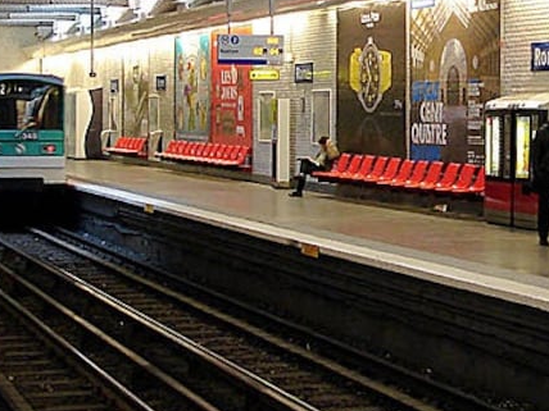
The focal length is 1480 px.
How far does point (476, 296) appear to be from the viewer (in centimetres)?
1124

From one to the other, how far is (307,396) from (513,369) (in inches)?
68.7

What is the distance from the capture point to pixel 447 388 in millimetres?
11302

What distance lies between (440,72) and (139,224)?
17.0ft

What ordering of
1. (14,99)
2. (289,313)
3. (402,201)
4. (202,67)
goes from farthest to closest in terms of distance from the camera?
(202,67) > (14,99) > (402,201) > (289,313)

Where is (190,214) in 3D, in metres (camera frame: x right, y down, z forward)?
(-1.09, 0.12, 19.78)

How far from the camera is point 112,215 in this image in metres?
24.9

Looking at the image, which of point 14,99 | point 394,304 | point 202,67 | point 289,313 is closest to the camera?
point 394,304

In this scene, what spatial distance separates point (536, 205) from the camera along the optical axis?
17.1m

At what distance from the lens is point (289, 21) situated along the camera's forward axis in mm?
27261

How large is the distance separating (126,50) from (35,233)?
14.2 metres

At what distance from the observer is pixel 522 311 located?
34.5ft

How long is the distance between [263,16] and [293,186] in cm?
358

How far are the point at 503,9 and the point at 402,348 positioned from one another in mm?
6810

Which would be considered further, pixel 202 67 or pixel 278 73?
pixel 202 67

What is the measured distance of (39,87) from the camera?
26529mm

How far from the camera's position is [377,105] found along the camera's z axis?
2315cm

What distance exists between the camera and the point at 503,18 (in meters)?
18.6

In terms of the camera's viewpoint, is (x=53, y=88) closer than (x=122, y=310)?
No

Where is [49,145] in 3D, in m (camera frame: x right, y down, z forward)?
(-3.95, -1.07, 26.95)

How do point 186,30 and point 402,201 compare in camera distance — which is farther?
point 186,30

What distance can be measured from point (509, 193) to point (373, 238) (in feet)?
7.60

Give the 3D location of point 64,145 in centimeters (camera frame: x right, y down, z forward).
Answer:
(-370, -107, 2710)
